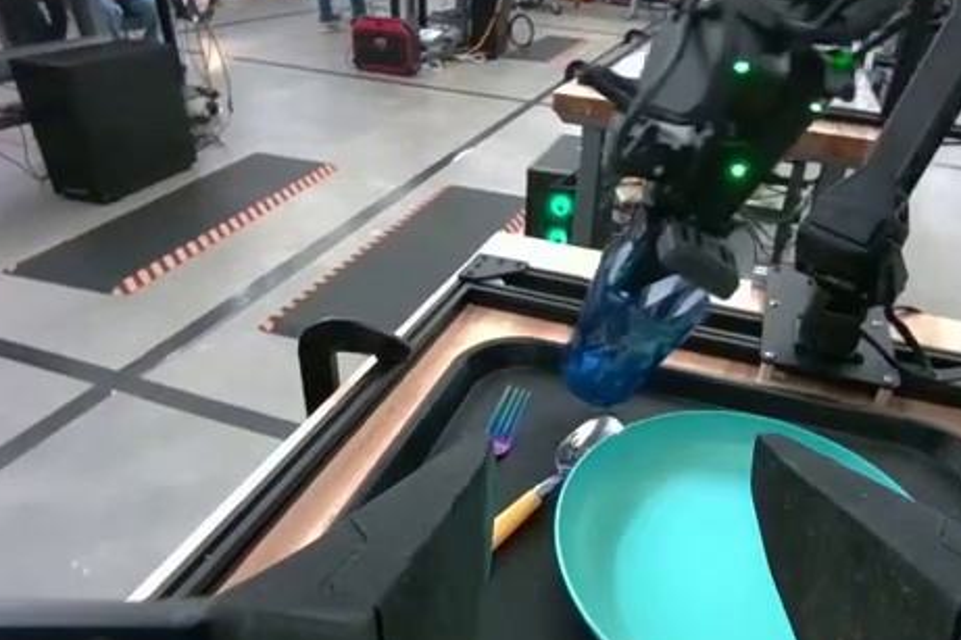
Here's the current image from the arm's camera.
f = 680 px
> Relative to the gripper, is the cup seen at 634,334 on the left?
No
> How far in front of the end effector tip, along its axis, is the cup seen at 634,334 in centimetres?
36
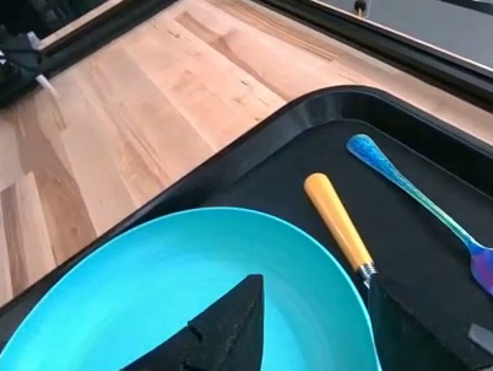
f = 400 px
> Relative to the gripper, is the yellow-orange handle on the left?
No
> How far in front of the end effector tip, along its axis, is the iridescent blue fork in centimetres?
12
